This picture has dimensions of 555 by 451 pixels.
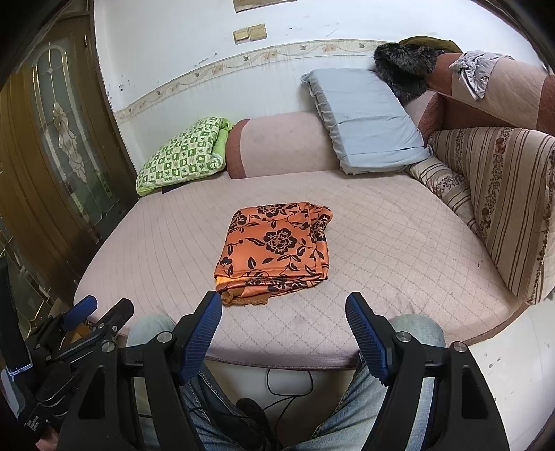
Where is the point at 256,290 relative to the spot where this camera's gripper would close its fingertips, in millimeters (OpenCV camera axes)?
(-46, 71, 267)

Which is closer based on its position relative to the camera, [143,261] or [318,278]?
[318,278]

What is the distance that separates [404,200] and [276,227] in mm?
408

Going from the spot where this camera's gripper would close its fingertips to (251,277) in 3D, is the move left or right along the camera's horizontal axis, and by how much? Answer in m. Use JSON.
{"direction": "left", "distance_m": 0.056}

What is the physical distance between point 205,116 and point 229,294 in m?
1.045

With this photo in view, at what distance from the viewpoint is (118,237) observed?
705mm

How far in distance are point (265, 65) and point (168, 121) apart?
0.668 metres

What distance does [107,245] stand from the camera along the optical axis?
677 millimetres

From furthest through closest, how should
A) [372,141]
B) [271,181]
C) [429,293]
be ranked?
[271,181]
[372,141]
[429,293]

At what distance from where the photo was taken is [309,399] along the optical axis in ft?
1.648

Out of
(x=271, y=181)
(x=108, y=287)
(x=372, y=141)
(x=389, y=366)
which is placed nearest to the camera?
(x=389, y=366)

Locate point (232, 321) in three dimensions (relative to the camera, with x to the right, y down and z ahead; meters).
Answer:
(-0.094, 0.174, 0.388)

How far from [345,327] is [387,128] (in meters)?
0.702

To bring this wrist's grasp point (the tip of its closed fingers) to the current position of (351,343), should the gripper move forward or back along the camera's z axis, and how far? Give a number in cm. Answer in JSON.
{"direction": "forward", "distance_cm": 19.7}

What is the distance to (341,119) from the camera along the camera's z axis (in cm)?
67.0

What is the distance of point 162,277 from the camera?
0.503 metres

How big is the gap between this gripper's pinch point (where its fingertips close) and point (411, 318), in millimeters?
271

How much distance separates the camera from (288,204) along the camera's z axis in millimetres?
558

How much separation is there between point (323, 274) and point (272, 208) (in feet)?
0.766

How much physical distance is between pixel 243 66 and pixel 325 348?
3.927 ft

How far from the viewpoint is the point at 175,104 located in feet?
3.153

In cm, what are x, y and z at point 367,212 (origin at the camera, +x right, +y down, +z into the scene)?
(24.8, -6.0, 55.9)

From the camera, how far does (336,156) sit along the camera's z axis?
795mm

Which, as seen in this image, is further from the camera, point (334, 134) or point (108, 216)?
point (108, 216)

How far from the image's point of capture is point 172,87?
89.0 cm

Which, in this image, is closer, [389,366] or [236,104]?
[389,366]

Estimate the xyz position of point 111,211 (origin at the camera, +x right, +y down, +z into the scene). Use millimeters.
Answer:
(-1042, -142, 1004)
